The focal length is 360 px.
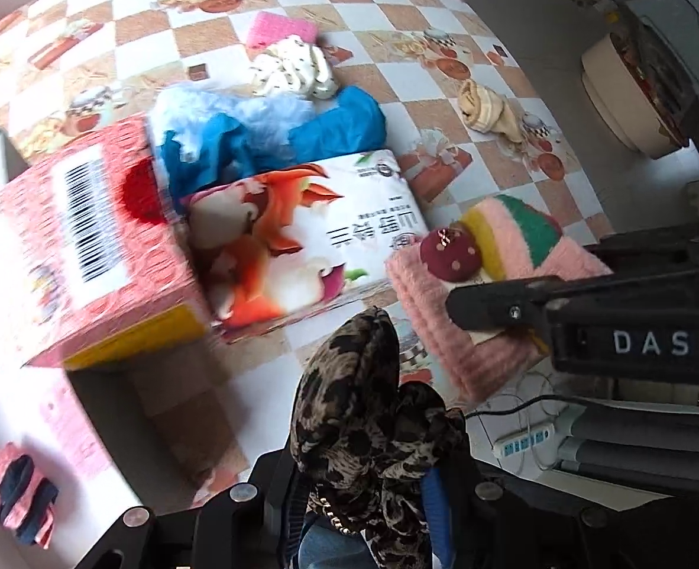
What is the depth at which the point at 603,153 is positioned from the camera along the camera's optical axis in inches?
54.69

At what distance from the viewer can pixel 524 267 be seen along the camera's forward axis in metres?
0.14

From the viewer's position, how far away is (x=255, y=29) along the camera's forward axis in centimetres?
29.8

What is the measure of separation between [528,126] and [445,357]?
0.40m

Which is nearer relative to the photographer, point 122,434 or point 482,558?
point 482,558

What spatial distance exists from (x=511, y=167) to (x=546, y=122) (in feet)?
0.47

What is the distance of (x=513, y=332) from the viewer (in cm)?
15.4

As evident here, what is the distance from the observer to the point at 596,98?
57.22 inches

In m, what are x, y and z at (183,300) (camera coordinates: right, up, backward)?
(-0.062, -0.005, -0.126)

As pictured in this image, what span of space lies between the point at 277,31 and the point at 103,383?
1.149ft

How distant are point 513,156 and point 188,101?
1.135ft

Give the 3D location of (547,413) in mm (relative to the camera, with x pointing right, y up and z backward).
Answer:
(613, -383, -951)

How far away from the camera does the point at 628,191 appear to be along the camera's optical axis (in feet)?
4.61

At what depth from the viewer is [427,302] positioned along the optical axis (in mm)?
159

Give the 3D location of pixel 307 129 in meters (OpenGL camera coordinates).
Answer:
(-0.032, 0.117, -0.255)

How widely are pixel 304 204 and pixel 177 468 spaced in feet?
0.64

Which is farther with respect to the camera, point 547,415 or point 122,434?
point 547,415

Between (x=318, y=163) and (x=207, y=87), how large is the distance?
6.65 inches

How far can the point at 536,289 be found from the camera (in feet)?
0.36

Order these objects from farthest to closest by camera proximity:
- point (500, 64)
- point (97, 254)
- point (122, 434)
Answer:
point (500, 64)
point (122, 434)
point (97, 254)

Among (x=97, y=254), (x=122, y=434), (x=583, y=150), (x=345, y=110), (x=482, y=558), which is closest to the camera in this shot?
(x=482, y=558)

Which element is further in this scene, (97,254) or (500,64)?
(500,64)

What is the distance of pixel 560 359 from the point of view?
0.08m
